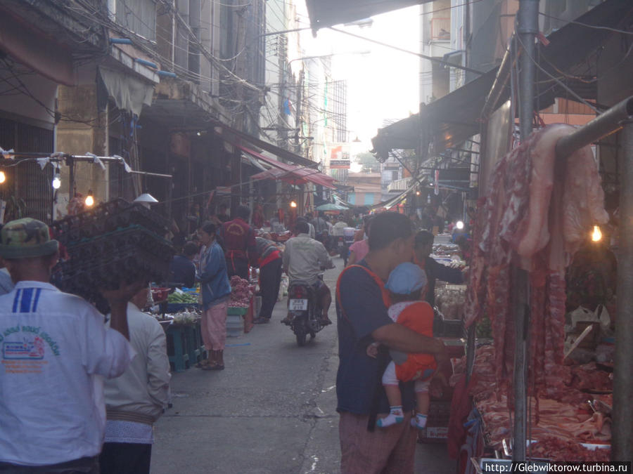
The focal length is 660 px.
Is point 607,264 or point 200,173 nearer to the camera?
point 607,264

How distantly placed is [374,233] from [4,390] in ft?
6.29

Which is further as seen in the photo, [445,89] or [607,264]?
[445,89]

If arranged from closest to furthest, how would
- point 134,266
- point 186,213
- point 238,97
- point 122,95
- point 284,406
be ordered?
point 134,266
point 284,406
point 122,95
point 186,213
point 238,97

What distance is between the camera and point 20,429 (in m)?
2.79

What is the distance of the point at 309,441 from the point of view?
250 inches

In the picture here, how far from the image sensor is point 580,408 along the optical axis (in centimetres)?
457

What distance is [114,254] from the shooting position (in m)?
2.81

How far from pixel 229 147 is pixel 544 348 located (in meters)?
22.9

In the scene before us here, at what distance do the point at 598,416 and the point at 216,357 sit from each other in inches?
226

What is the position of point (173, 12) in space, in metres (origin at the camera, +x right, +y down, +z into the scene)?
(-3.65, -5.72, 16.88)

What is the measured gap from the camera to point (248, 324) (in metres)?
12.2

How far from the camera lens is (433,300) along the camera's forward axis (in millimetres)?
7672

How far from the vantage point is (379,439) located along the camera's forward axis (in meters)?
3.40

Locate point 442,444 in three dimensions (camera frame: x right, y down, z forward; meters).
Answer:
(1.20, 1.98, 6.31)

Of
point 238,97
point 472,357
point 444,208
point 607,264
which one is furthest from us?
point 444,208

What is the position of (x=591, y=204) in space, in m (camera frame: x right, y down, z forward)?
(1.11, -0.13, 2.68)

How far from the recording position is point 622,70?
7969 mm

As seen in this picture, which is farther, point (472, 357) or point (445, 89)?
point (445, 89)

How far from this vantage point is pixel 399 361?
11.0 feet

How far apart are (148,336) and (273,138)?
107ft

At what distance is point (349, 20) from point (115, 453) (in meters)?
5.53

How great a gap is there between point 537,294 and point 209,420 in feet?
15.1
